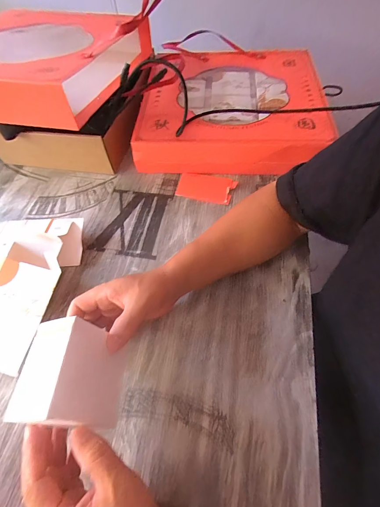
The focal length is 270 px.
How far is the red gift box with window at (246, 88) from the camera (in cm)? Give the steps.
Edge pixels: (131, 135), (338, 135)
True span ≈ 43.4 cm
Span in pixels = 338 − 131 = 207 px
Distance from the camera = focal length × true span / span in pixels = 270 × 43.4 / 207 = 56.6 cm
